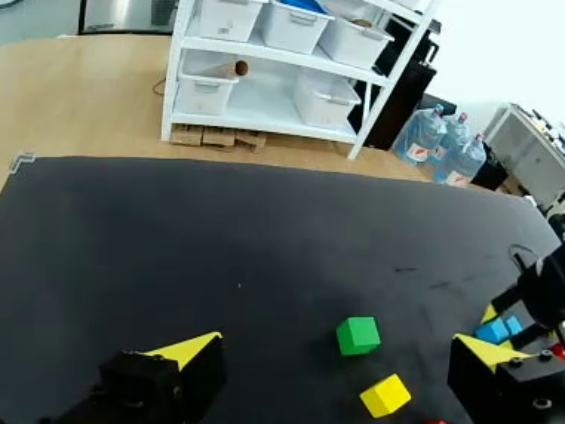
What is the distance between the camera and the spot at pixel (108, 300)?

255 mm

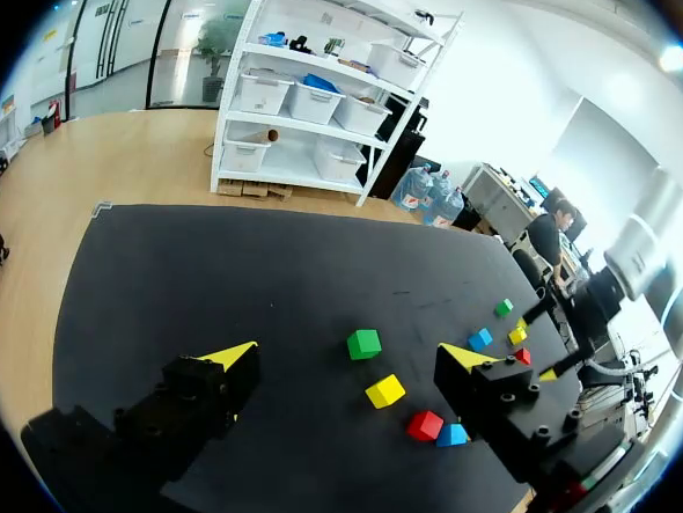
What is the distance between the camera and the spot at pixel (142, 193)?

1153 mm

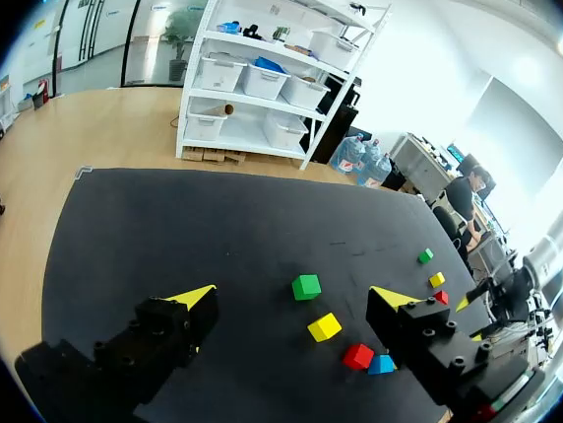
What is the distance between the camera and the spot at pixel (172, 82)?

2215 mm

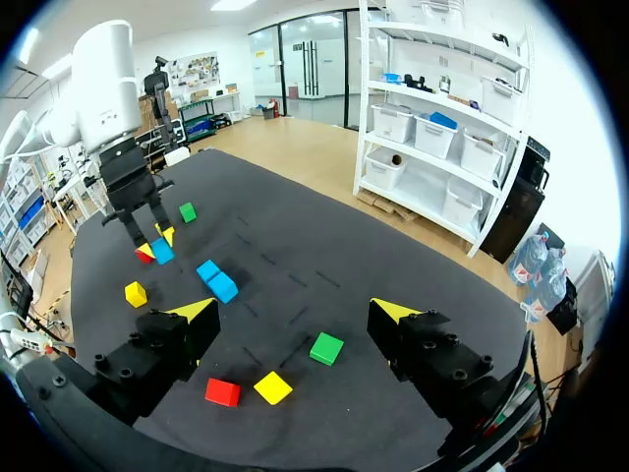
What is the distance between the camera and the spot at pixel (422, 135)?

1059 mm

